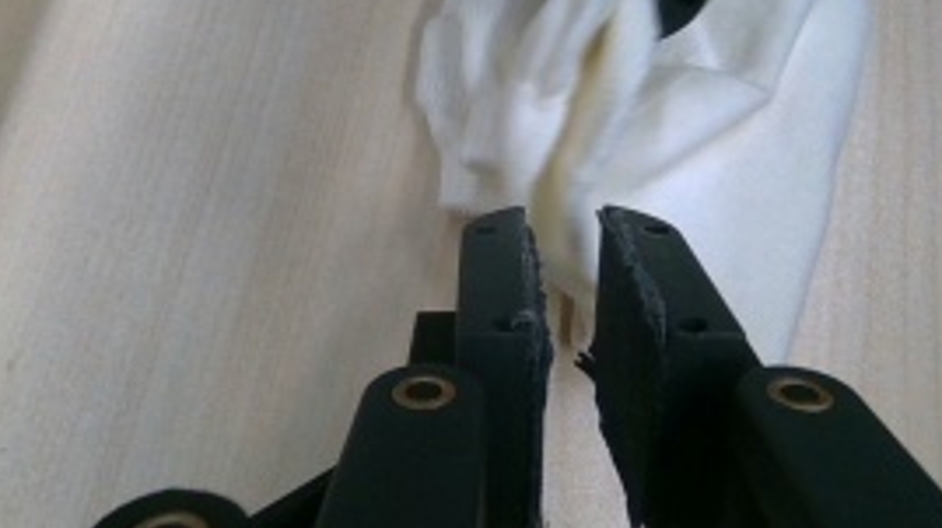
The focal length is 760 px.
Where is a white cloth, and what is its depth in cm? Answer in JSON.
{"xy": [586, 117], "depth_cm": 9.9}
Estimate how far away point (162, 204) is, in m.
0.137
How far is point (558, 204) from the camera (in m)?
0.101
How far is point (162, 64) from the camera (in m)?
0.143
